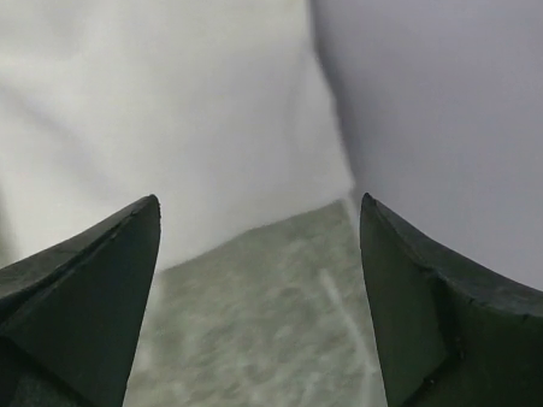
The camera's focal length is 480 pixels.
the white cloth at (129, 63) forward separation from the jaw tips along the gripper's pointing direction: 14 centimetres
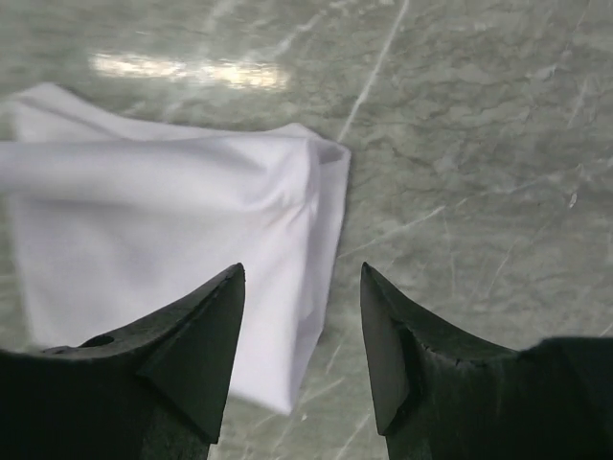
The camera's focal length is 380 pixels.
the white cloth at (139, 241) forward separation from the jaw tips along the gripper's pointing direction: 8 centimetres
